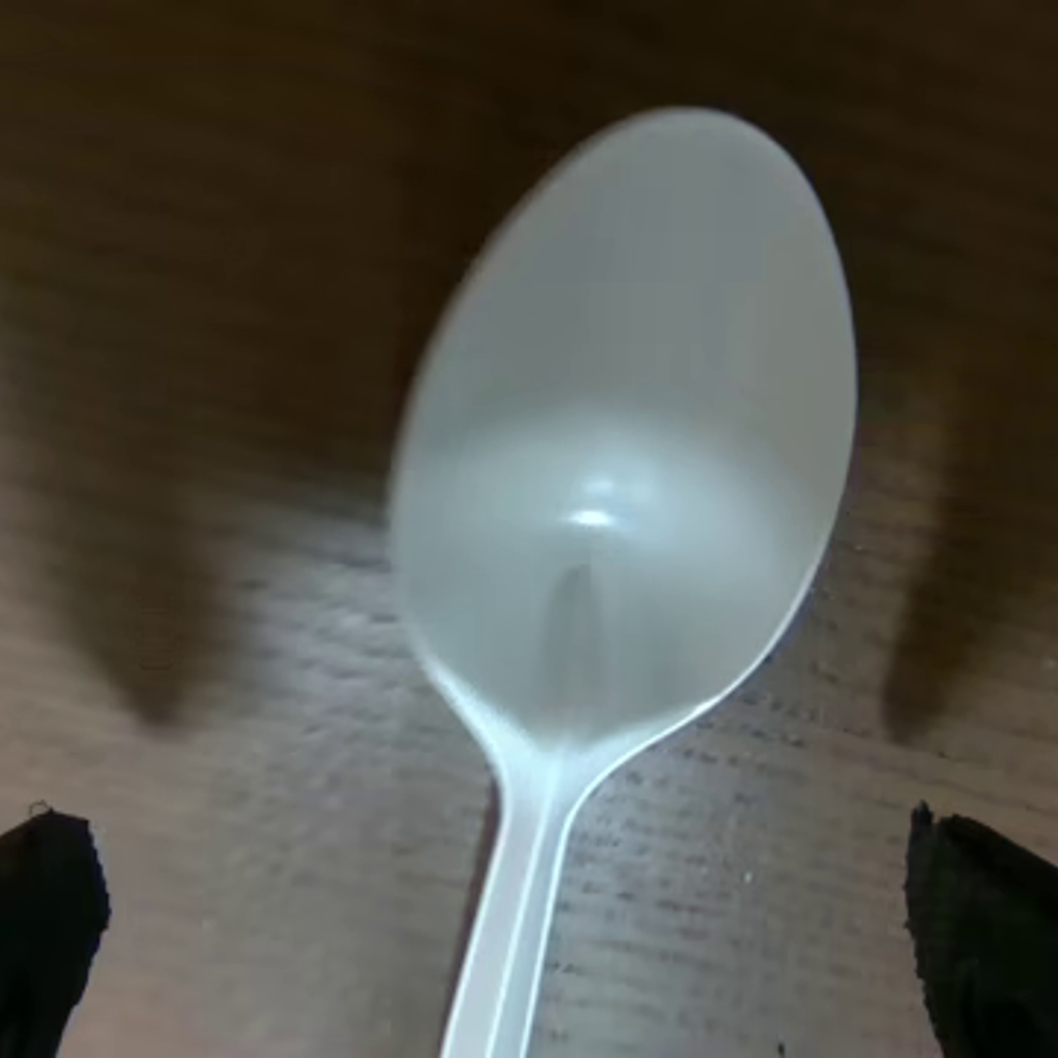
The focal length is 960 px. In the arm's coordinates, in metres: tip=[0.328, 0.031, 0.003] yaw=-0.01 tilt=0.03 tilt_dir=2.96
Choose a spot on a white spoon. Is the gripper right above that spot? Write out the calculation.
White spoon: at (624, 442)
Spot straight below the gripper: (487, 780)
Gap right in the picture ≈ 0.012 m
Gap up in the picture ≈ 0.042 m
Picture right, in the arm's axes = (cos(yaw), sin(yaw)) = (cos(-0.01), sin(-0.01)) = (1.000, -0.010)
Picture up, in the arm's axes = (-sin(yaw), cos(yaw)) = (0.010, 1.000)
Move = gap right · picture right + gap up · picture up = 0.012 · (1.000, -0.010) + 0.042 · (0.010, 1.000) = (0.012, 0.042) m
Goal = tip + move = (0.328, 0.031) + (0.012, 0.042) = (0.340, 0.073) m
Distance to move = √(0.012² + 0.042²) = 0.044 m
Lined up (within 0.02 m)? 0.044 ≥ 0.02, so no
